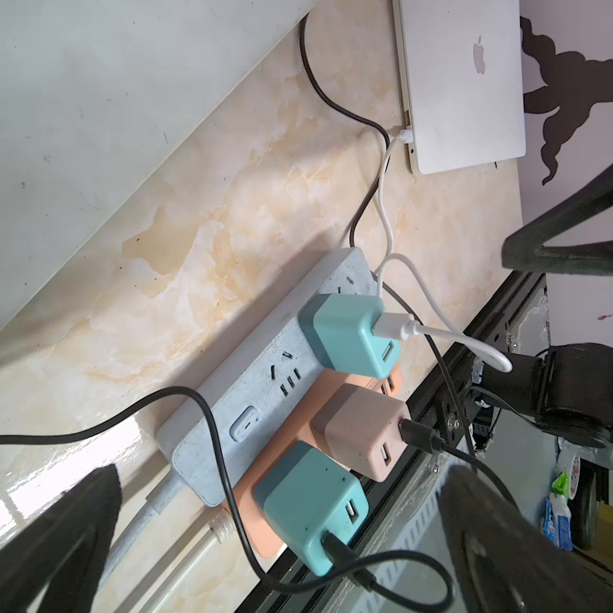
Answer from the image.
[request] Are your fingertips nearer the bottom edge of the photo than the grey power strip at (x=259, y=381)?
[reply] Yes.
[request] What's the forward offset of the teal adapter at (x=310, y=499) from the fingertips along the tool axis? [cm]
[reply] 4.8 centimeters.
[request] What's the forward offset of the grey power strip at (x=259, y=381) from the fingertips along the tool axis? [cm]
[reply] 8.7 centimeters.
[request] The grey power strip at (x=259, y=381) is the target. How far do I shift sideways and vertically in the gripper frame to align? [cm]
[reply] Left 0.8 centimeters / down 3.6 centimeters.
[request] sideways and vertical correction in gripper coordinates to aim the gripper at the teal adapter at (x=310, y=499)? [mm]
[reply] Right 19 millimeters / down 73 millimeters.
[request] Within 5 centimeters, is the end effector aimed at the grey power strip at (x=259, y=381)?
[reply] Yes.
